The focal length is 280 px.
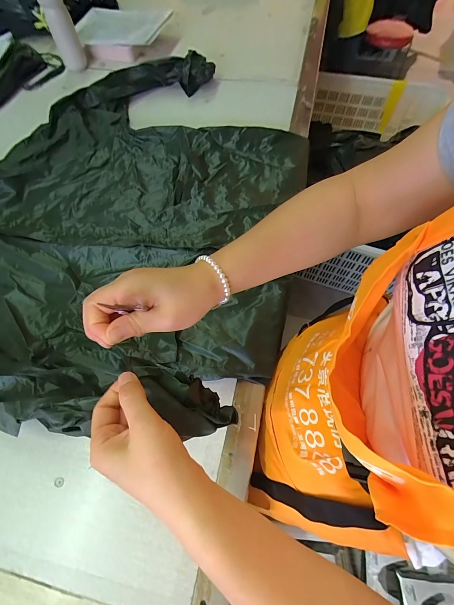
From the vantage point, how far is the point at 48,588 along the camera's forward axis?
1.130 feet

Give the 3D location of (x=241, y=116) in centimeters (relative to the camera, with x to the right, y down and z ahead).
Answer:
(4.3, -58.1, 96.3)

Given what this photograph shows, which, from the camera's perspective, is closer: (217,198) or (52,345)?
(52,345)

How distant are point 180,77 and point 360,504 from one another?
1.03 m

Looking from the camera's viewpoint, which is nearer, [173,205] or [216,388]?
[216,388]

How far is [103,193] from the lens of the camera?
26.48 inches

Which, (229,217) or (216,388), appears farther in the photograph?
(229,217)

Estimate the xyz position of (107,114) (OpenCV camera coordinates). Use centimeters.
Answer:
(-31.0, -47.9, 76.9)

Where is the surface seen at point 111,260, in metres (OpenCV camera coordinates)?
(-0.241, -0.084, 0.591)

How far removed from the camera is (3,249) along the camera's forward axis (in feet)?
1.90

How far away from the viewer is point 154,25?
1.03 meters

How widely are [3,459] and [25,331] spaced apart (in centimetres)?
21.5

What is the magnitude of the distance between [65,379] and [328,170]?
48.67 inches

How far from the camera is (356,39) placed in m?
1.89

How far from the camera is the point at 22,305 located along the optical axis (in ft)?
1.75

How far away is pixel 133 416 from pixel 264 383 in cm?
32.1

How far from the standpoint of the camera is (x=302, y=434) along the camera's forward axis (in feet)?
1.09

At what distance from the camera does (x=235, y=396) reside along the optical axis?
0.47 m

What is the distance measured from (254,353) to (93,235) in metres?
0.42

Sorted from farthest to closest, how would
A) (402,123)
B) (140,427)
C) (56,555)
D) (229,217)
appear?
(402,123)
(229,217)
(56,555)
(140,427)

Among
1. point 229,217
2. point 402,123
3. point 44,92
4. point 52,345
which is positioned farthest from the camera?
point 402,123

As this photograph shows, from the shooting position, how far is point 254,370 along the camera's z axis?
0.47 metres

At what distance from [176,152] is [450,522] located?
783 mm
